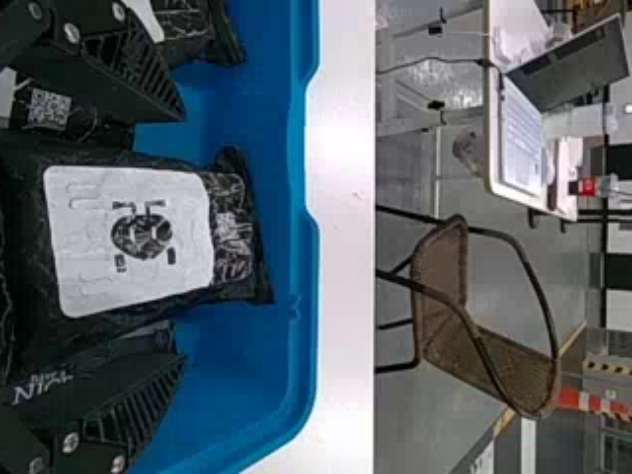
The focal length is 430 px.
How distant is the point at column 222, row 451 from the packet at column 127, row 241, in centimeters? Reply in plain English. The segment joining the packet at column 127, row 241 and the point at column 222, row 451 has a length of 10.5 cm.
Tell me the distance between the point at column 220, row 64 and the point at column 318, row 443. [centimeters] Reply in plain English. As the crow flies, the point at column 220, row 64 to the point at column 318, row 443 is 31.5 cm.
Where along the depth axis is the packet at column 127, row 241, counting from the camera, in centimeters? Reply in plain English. The distance between the lens and the packet at column 127, row 241 is 16.8 cm.
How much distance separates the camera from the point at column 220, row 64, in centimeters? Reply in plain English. The depth of the point at column 220, row 64 is 25.7 cm.
